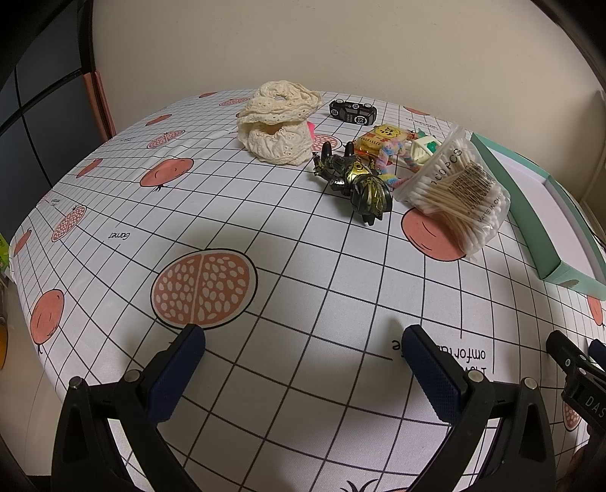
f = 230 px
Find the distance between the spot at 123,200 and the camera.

0.199 metres

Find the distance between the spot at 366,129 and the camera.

0.294 metres

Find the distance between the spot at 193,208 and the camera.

0.180 metres

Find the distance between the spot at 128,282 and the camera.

0.134 metres

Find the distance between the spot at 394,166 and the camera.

0.223 metres

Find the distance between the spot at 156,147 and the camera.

0.285 metres

